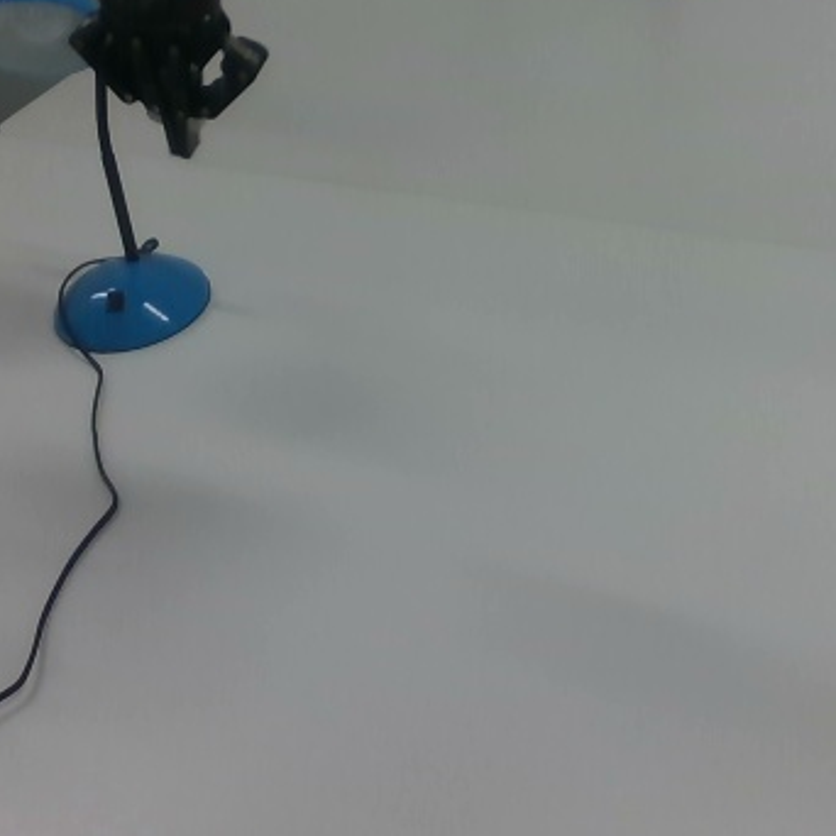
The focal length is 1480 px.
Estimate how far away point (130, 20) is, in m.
0.894
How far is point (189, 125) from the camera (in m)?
0.988
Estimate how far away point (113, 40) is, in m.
0.959
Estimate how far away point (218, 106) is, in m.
0.960
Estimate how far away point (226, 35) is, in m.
0.931
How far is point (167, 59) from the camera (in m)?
0.934
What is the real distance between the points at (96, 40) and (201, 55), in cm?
7.6
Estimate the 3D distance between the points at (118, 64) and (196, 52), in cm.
6.5
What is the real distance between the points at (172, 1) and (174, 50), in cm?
4.8
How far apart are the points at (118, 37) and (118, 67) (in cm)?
2.7
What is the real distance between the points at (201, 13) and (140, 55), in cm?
5.9
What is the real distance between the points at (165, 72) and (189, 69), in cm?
2.0
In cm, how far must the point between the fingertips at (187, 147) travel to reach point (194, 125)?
3.2
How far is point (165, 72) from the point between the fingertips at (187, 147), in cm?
7.4
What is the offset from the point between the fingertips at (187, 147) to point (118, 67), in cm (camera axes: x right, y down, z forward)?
-3.6, -4.8, -4.9
